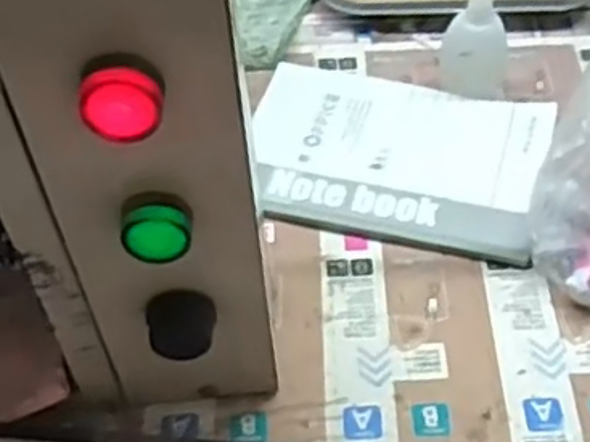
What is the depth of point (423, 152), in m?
0.592
